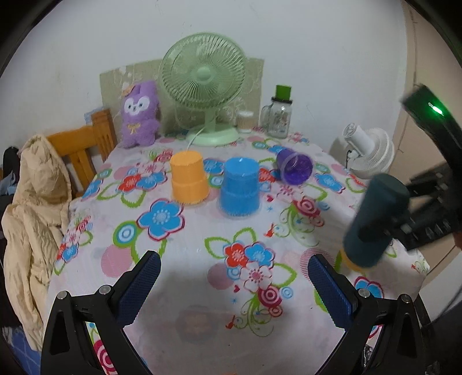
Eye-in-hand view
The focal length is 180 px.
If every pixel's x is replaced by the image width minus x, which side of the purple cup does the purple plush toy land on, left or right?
right

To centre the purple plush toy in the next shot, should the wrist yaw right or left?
left

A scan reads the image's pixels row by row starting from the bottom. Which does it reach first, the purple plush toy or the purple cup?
the purple cup

